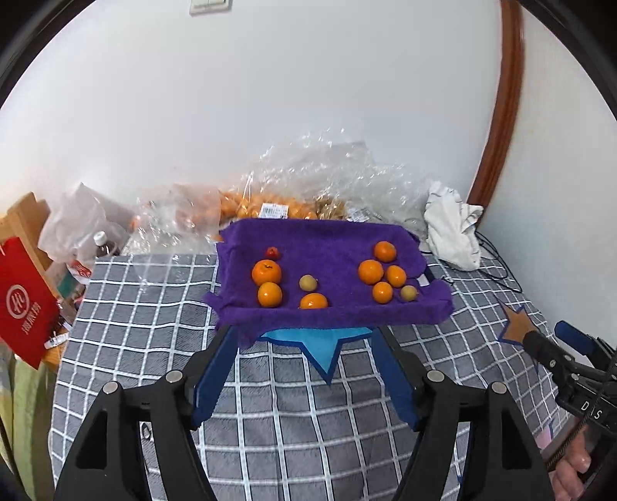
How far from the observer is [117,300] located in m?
0.29

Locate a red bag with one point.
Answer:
(23, 305)

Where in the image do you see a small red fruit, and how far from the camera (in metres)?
[273, 252], 0.386 metres

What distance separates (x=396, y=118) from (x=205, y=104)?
441 mm

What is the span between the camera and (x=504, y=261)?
53.4 cm

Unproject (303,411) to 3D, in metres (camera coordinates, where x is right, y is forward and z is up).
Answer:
(-0.002, 0.225, -0.157)

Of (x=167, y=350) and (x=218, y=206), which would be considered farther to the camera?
(x=218, y=206)

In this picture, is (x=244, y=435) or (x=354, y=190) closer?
(x=244, y=435)

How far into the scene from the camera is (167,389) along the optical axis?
0.06m

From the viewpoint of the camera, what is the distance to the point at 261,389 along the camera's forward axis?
23.8cm

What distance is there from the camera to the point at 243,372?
0.826 feet

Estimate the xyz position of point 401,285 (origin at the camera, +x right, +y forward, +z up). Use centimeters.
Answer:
(15.7, 36.2, -2.9)

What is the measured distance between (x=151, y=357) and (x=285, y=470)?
21.0cm

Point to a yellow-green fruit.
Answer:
(307, 283)

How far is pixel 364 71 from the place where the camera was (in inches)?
14.89

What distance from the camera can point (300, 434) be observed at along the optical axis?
0.20 m

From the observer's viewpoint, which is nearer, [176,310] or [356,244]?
[176,310]

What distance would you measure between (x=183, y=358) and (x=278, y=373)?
0.12 meters

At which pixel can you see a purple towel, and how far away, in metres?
[332, 314], 0.293 metres

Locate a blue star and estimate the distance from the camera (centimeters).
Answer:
(320, 347), 29.2 centimeters

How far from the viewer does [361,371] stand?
26.9 cm

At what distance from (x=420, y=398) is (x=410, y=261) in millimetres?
383
